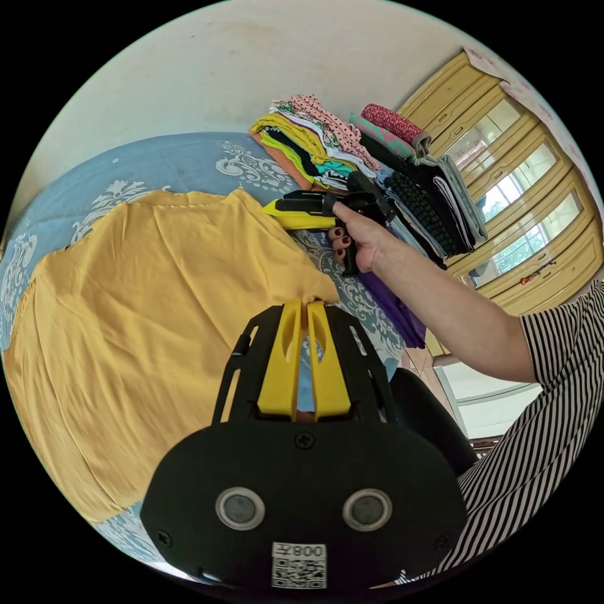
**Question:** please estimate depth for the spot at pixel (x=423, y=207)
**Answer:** about 88.4 centimetres

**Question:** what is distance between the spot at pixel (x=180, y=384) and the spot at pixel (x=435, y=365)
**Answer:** about 314.9 centimetres

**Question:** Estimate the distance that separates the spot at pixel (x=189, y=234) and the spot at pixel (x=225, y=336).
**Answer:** about 28.6 centimetres

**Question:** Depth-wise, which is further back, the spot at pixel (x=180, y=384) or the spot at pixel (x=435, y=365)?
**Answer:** the spot at pixel (x=435, y=365)

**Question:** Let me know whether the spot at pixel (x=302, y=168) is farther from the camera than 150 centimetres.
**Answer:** no

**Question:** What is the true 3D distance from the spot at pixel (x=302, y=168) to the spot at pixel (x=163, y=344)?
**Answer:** about 88.9 centimetres

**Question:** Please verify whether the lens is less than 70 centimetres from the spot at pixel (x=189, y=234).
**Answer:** yes

